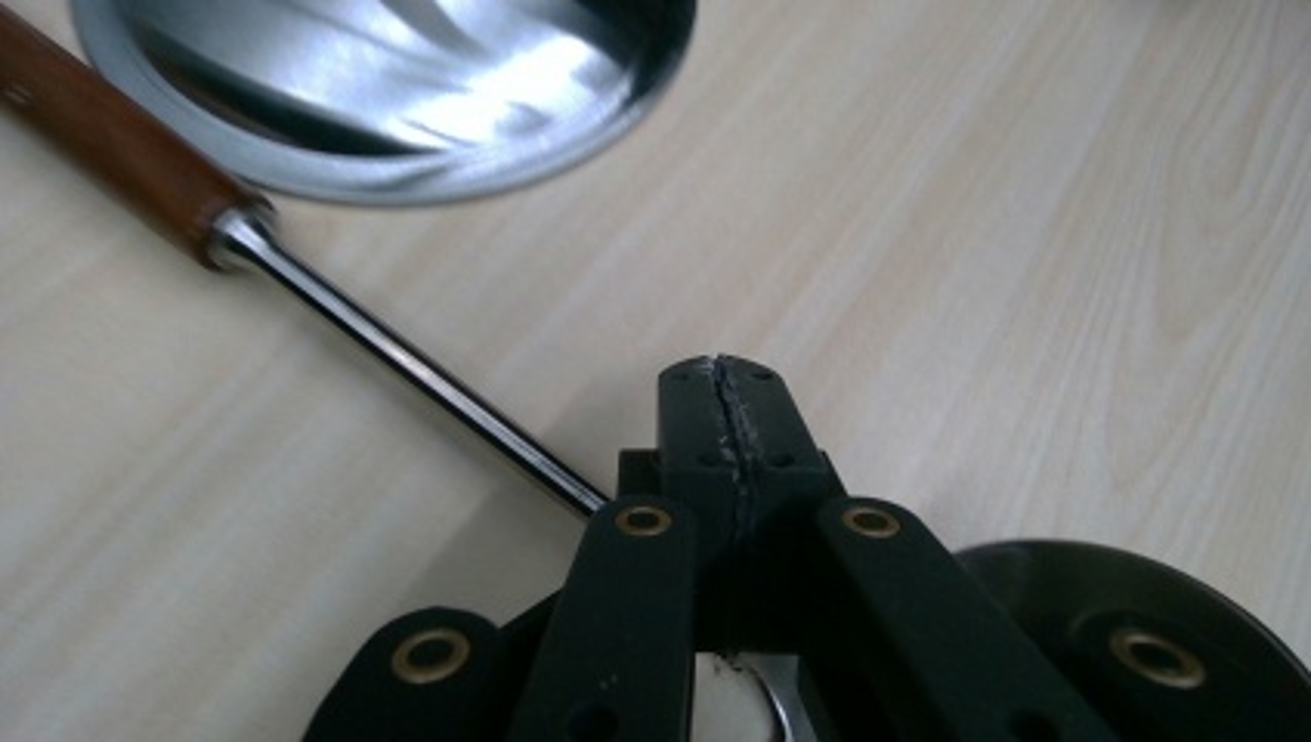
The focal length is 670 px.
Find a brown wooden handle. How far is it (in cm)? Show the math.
Pixel: (162, 177)
Opposite edges: (86, 164), (133, 102)
Apparent span = √((133 - 86)² + (164 - 102)²) = 78 px
Physical span ≈ 1.6 cm
Distance = focal length × physical span / apparent span = 670 × 1.6 / 78 = 13.7 cm
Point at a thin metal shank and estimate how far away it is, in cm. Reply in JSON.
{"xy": [242, 236], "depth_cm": 13.0}
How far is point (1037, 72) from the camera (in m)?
0.192
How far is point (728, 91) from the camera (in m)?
0.173
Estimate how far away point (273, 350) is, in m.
0.132
